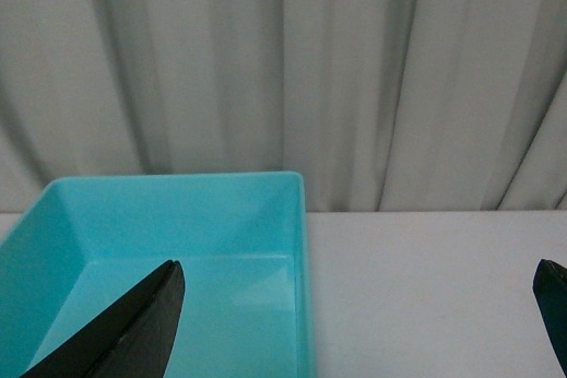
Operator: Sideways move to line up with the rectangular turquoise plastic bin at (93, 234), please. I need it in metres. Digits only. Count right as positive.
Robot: -0.233
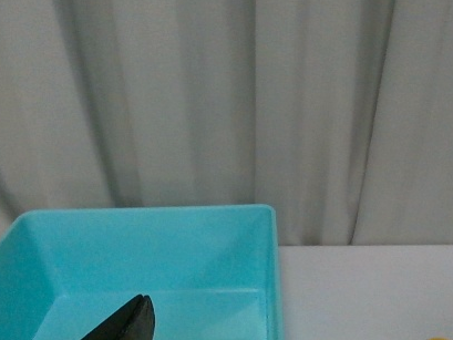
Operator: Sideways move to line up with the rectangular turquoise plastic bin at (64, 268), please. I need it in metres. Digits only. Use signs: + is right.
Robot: -0.231
